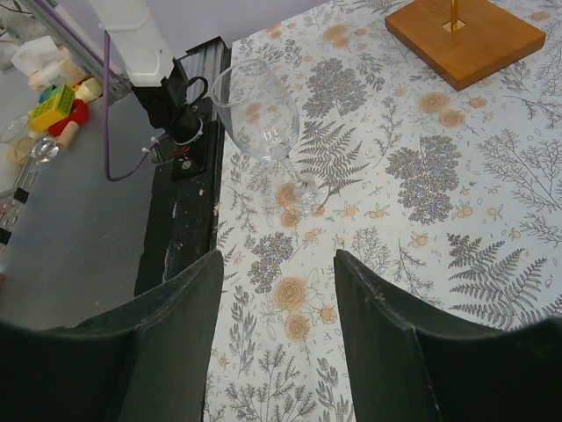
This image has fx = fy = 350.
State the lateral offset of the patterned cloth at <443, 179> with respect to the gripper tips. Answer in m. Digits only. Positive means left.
-0.196
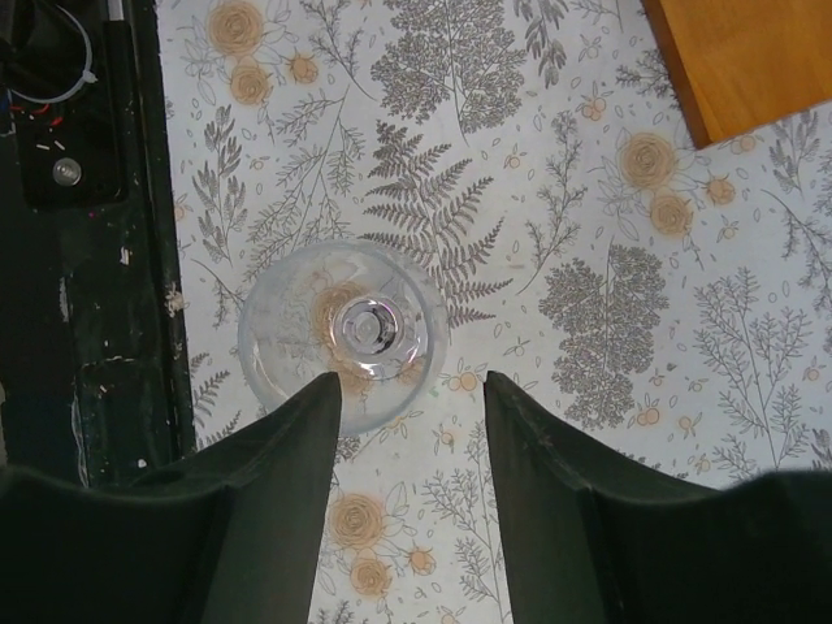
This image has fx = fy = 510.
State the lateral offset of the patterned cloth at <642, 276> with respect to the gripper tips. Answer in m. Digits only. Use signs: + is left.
-0.159
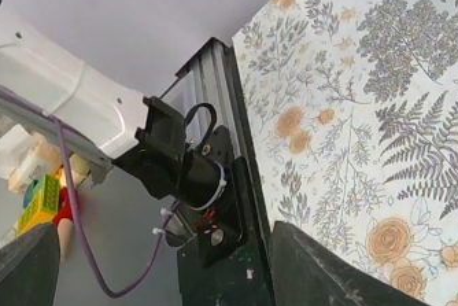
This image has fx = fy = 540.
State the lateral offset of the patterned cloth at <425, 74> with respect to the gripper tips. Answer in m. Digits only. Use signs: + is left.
-0.233
